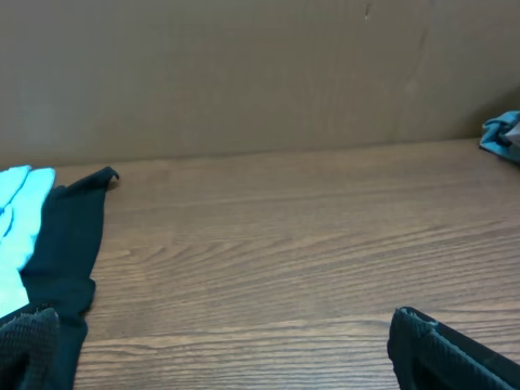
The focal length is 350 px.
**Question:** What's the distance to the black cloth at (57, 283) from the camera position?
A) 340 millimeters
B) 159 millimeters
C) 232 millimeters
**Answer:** A) 340 millimeters

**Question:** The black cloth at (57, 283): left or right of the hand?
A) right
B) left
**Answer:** B) left

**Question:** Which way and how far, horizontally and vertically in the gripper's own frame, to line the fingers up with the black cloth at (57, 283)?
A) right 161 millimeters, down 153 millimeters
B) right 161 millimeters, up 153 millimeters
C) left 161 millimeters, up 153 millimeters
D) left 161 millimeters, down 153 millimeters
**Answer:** D) left 161 millimeters, down 153 millimeters

